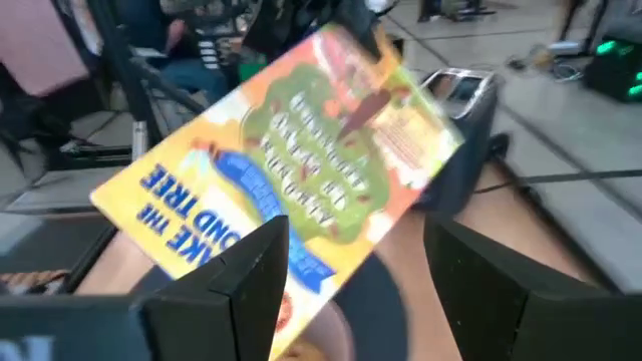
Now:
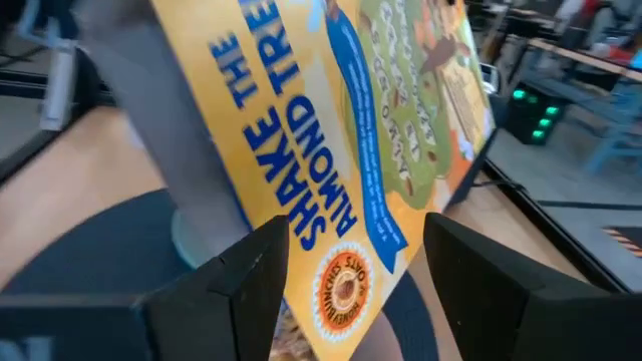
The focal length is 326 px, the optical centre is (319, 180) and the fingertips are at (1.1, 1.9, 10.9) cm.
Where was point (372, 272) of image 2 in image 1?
[295, 297]
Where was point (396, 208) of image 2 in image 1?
[320, 248]
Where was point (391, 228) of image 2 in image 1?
[314, 264]
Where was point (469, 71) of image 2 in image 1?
[411, 108]
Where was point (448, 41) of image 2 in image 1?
[377, 95]
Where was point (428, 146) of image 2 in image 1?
[357, 192]
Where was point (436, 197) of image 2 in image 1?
[370, 229]
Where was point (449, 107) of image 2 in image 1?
[384, 150]
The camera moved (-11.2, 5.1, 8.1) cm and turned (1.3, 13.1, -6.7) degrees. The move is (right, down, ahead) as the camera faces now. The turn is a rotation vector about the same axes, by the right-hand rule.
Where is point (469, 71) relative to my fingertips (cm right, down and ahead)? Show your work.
Same point in image 1: (411, 108)
Lens distortion: small
Corrected for the turn = (411, 108) rotated by (-1.3, -13.1, 6.7) degrees = (341, 125)
Disparity in x = 341 - 469 = -128 px
Pixels from centre = 341 - 319 = 22 px
Depth = (focal length · move right - pixels from centre · move ahead) / disparity = (326 · (-11.2) - 22 · 8.1) / (-128) = (-3651.2 - 178.2) / (-128) = -3829.4 / (-128) = 29.9 cm
Right of the camera = (x - centre x) · depth / focal length = (469 - 319) · 29.9 / 326 = 13.8 cm
Down from the camera = (y - centre y) · depth / focal length = (71 - 180) · 29.9 / 326 = -10.0 cm
From the fingertips = (right, down, depth) - fingertips = (13.8, -10.0, 29.9) - (1.1, 1.9, 10.9) = (12.7, -11.9, 19.0) cm
Would the fingertips close on that exact spot? no
